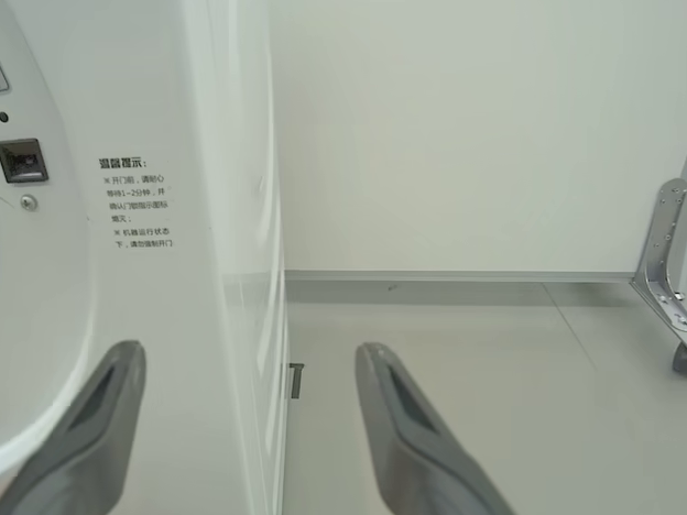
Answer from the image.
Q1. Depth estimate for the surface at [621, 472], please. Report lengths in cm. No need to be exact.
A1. Looks like 66 cm.

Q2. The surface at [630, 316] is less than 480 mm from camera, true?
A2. no

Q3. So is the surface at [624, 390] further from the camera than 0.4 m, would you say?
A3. yes

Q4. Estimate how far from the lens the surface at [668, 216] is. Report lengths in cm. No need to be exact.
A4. Estimated at 91 cm.

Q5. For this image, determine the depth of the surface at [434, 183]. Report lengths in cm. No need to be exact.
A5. Looks like 88 cm.

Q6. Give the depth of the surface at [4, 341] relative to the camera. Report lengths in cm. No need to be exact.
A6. It's roughly 29 cm from the lens.

